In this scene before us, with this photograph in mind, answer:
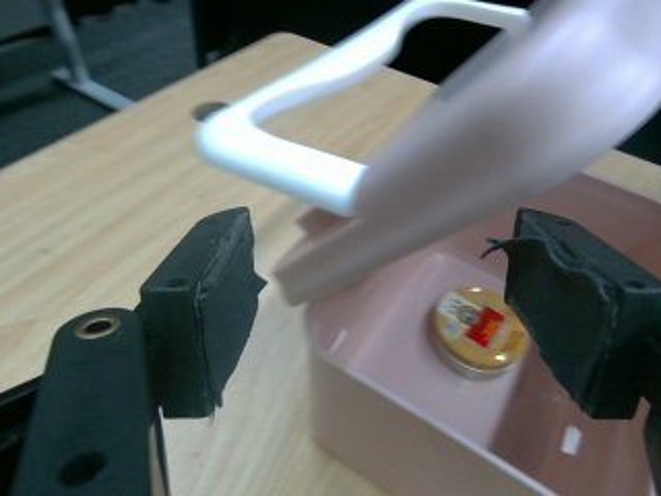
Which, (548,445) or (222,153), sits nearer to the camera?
(222,153)

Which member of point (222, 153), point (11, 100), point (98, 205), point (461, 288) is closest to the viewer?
point (222, 153)

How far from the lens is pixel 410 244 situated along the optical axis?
13.7cm

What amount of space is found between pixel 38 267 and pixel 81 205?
7.6 cm

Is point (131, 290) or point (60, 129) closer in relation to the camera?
point (131, 290)

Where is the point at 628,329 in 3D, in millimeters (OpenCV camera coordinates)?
(49, 13, 71)

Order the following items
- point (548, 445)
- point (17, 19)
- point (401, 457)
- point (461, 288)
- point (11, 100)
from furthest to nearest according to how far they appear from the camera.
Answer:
1. point (11, 100)
2. point (17, 19)
3. point (461, 288)
4. point (548, 445)
5. point (401, 457)

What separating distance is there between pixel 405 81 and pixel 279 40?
21.0cm

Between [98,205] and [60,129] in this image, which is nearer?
[98,205]

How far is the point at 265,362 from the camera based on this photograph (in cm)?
33.2

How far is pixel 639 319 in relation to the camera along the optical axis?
71 millimetres

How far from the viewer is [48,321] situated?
0.345 meters

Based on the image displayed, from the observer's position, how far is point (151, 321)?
7.5 centimetres

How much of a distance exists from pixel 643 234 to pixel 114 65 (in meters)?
2.069

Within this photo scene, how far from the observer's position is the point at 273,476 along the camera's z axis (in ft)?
0.918

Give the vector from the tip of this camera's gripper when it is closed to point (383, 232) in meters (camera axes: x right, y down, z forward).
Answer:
(0.002, -0.007, 0.028)

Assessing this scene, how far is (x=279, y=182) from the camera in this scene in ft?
0.469

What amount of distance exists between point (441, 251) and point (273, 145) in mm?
291

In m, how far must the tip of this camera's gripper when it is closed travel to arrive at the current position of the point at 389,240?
0.029

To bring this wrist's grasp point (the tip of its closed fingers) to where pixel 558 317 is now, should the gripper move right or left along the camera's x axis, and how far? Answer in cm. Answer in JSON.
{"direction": "right", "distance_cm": 3.0}

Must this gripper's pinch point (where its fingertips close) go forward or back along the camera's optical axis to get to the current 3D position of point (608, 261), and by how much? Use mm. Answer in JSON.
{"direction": "back", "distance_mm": 32}

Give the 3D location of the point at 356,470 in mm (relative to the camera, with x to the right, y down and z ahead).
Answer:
(16, 139, 279)

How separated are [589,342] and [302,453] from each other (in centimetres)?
25.1

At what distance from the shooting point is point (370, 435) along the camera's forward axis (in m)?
0.224

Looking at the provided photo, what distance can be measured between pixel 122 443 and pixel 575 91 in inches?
4.07

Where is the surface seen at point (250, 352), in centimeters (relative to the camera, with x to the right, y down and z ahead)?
(-5.9, 7.8, 33.6)

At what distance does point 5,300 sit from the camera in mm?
355
